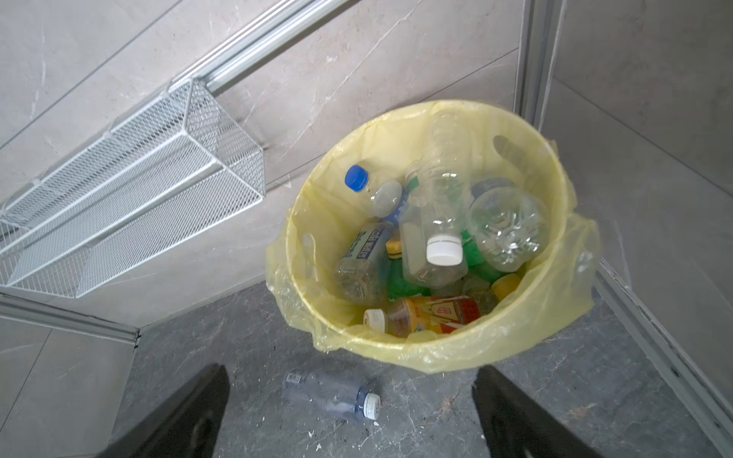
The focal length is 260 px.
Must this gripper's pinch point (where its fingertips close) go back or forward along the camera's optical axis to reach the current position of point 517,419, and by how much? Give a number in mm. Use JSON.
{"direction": "back", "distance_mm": 25}

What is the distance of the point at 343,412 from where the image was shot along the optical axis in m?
0.411

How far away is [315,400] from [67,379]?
73.3 centimetres

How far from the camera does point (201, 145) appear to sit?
0.921 feet

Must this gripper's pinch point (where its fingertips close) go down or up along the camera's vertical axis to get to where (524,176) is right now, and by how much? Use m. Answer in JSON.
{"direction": "up", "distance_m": 0.101}

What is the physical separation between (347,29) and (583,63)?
0.312 m

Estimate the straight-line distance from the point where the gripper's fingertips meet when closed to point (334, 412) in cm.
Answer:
39.7

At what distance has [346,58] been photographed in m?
0.361

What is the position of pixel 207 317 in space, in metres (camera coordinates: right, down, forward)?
(-0.395, 0.228, 0.708)

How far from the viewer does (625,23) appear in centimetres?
27.3

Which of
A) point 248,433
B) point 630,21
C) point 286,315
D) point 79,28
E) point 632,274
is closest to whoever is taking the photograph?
point 286,315

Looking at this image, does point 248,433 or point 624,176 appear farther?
point 248,433

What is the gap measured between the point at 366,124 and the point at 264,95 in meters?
0.166

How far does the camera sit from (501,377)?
7.9cm

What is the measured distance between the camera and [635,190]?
13.31 inches

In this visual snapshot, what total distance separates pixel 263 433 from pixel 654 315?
67.7cm

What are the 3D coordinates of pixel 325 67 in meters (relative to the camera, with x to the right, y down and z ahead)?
(-0.035, -0.216, 0.366)

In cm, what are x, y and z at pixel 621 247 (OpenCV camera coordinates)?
(42.0, 2.7, 39.7)

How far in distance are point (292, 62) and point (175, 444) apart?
0.396 m

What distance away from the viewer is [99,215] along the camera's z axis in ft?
1.217

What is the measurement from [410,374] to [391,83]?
0.448 metres

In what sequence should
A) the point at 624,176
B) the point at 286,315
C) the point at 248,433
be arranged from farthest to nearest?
the point at 248,433
the point at 624,176
the point at 286,315

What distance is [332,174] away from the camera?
1.142 feet

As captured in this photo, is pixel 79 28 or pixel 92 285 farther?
pixel 92 285

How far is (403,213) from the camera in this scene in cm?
34.6

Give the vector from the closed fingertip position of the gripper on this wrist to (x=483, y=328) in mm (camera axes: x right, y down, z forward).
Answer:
(87, 10, 72)

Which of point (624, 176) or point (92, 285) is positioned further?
point (92, 285)
